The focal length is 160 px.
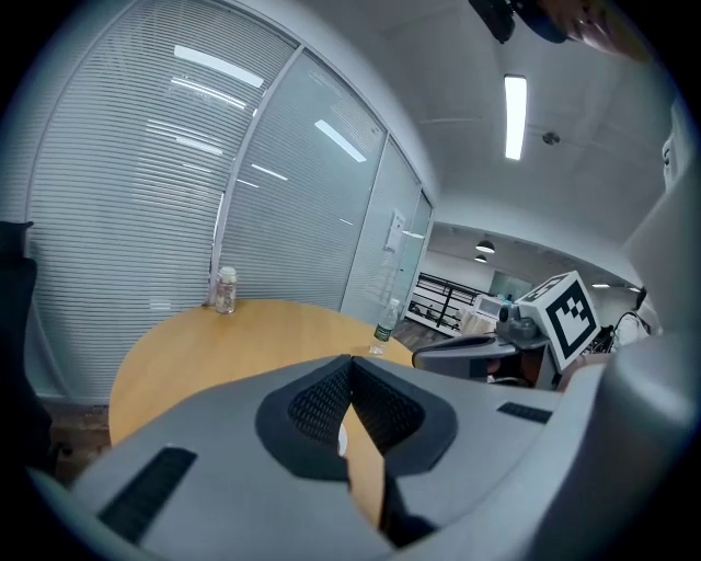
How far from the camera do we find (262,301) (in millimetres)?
766

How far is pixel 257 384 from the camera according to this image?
0.209 feet

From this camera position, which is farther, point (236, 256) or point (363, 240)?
point (363, 240)

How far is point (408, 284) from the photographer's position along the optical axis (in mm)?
2861

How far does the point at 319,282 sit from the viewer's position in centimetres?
122.5

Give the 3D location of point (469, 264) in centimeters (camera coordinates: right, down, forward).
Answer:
(344.5, -43.1, 424.1)

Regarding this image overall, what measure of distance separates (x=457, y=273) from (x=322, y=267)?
4.633 meters

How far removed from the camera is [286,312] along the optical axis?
0.729 meters

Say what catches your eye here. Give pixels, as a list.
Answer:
- plate [341,442]

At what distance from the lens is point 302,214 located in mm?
946

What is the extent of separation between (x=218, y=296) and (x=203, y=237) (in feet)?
0.994

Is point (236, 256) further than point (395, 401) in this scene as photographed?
Yes

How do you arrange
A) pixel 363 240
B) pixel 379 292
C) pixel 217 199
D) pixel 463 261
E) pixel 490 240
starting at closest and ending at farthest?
1. pixel 217 199
2. pixel 363 240
3. pixel 379 292
4. pixel 490 240
5. pixel 463 261

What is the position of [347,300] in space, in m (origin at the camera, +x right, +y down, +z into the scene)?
(-0.037, 0.205, 1.561)

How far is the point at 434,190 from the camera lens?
250.5cm

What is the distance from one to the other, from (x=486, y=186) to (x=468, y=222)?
2.780 ft

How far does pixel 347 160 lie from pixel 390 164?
0.645m

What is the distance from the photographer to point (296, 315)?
736mm
